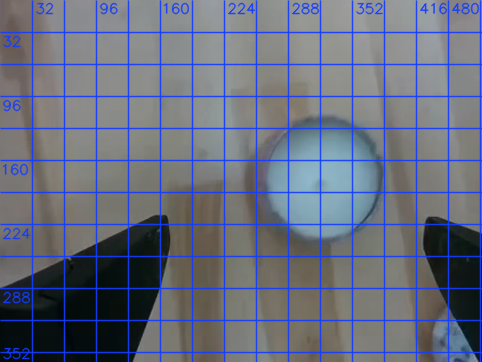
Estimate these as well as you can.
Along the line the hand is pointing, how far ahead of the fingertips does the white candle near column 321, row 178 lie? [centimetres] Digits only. 5.2
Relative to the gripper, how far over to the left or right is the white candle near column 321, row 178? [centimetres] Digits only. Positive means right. +1.4
